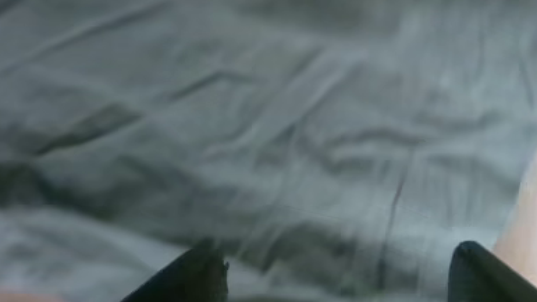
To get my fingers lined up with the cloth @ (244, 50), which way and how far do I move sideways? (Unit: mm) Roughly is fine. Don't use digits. forty-one millimetres left
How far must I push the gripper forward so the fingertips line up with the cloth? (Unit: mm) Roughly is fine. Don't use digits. one hundred fifteen millimetres
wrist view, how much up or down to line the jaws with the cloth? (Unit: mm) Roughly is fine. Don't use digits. eight millimetres up
